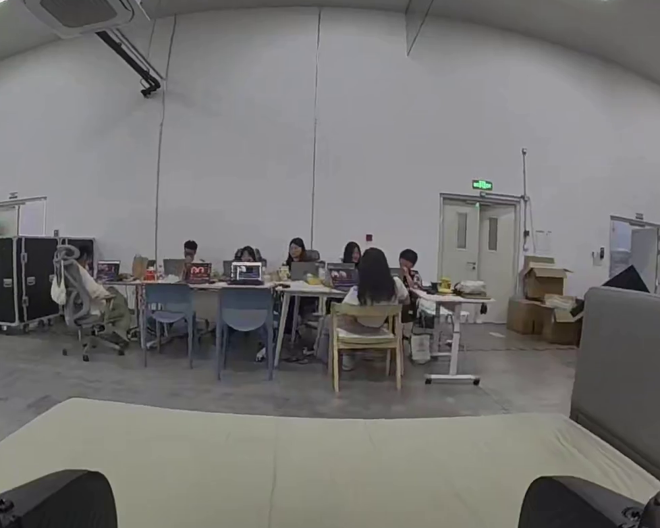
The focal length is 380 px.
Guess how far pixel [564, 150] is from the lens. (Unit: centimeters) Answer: 624.5 cm
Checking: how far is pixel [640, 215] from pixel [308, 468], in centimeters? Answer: 865.8 cm
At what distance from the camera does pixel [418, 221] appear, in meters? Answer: 6.175 m
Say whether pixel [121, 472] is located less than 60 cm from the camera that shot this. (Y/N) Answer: N
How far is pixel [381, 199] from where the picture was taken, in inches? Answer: 241.7 in
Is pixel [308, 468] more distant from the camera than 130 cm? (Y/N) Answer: N
